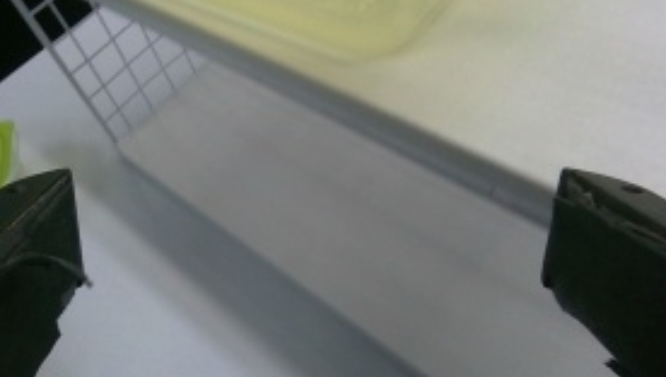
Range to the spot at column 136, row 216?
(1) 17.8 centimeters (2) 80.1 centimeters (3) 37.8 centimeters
3
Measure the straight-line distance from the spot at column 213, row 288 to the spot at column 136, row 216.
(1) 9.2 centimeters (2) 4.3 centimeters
1
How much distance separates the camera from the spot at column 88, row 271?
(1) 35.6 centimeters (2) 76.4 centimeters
1
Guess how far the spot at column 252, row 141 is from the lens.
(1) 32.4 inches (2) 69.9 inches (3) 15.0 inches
3
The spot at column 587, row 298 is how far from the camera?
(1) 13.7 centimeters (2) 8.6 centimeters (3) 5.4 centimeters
2
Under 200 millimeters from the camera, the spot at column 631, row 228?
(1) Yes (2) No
1
